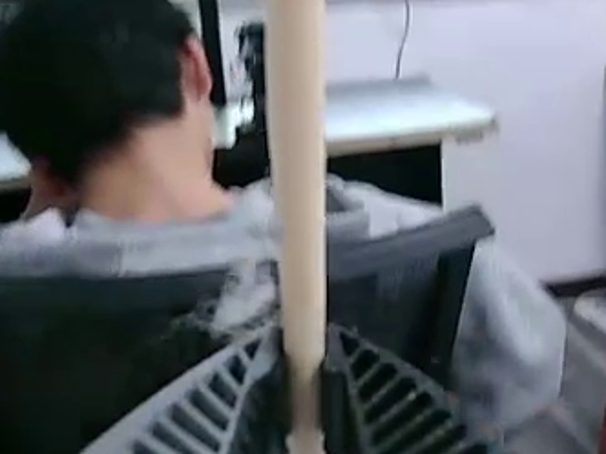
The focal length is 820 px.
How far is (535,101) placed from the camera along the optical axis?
222.3 centimetres

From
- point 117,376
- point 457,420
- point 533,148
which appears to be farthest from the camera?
point 533,148

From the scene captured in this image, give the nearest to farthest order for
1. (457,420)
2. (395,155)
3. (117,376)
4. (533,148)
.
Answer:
(457,420) < (117,376) < (395,155) < (533,148)

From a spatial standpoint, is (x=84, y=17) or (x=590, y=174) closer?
(x=84, y=17)

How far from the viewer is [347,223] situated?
2.035ft

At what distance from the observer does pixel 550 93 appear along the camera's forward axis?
2223 millimetres

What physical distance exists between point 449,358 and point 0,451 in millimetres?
402

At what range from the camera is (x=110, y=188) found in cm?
68.8

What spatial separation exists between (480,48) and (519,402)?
1534 mm

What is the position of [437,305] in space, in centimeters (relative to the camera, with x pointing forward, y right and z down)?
(70.4, 11.5, 6.7)

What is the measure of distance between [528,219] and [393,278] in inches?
70.27

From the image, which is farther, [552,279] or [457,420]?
[552,279]

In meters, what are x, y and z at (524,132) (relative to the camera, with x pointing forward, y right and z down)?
(2.248, 0.615, -0.263)

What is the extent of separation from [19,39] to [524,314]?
51.4cm

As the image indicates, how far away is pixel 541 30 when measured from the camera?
2166mm

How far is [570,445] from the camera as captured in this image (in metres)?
1.860

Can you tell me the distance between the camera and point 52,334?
2.048ft

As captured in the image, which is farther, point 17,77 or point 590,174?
point 590,174

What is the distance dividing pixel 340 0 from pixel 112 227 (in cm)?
155.6

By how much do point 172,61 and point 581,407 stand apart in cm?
161.6

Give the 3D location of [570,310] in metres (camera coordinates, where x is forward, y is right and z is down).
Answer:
(2.467, 0.808, 0.254)

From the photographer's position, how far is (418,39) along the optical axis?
83.92 inches

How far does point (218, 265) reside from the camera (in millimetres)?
604
